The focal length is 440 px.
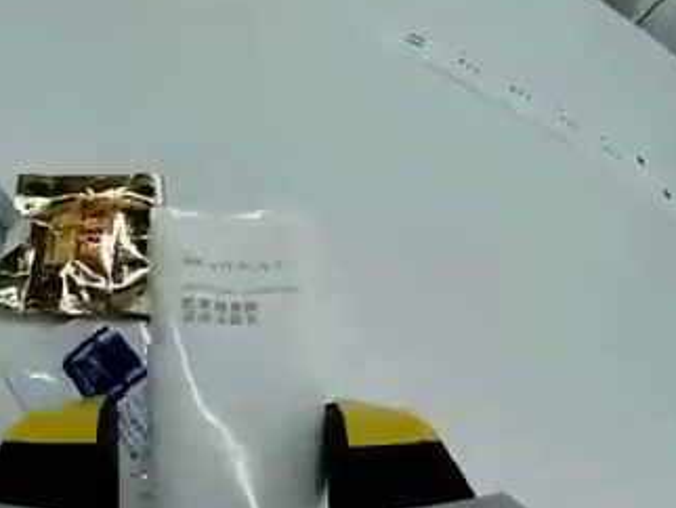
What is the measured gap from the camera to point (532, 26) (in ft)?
1.250

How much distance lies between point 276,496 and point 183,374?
47mm

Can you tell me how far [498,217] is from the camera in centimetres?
20.6

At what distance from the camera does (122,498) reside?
104 millimetres

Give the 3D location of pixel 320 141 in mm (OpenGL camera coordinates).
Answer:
(-7, 52, -204)

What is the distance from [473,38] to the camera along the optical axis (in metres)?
0.318

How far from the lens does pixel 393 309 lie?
0.538 feet

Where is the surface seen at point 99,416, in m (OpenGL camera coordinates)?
(-0.052, -0.039, -0.087)

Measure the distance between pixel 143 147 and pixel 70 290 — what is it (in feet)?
0.253

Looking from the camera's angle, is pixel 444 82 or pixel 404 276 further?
pixel 444 82

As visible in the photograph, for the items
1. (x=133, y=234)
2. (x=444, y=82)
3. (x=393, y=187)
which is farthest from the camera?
(x=444, y=82)

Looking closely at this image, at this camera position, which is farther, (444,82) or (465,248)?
(444,82)

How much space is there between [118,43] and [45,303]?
174mm

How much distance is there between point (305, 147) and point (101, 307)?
0.115 meters

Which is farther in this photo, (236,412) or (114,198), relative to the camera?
(114,198)

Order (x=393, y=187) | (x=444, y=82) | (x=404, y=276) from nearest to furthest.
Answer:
(x=404, y=276)
(x=393, y=187)
(x=444, y=82)

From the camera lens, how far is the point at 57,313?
4.96 inches

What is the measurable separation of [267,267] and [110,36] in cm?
18.6

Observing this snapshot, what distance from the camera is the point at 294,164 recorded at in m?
0.192

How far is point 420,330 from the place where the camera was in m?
0.162

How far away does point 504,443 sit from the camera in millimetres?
145

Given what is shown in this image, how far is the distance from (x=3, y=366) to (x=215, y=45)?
0.681 feet

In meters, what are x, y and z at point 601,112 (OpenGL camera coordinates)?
(0.228, 0.106, -0.311)
